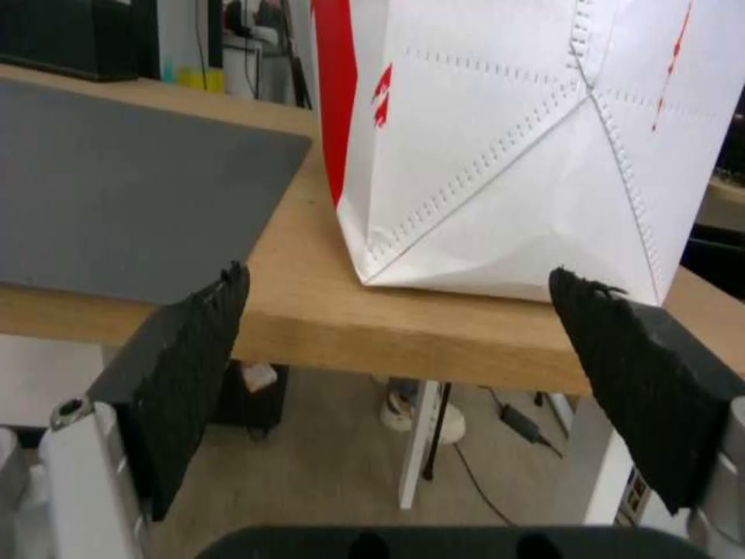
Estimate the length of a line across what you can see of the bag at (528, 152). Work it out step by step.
True span ~ 22.2 cm
Edges: (323, 152), (717, 152)
Span in pixels = 717 - 323 = 394 px
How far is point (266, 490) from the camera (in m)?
1.02
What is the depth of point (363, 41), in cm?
19.1
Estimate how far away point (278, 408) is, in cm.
118.3
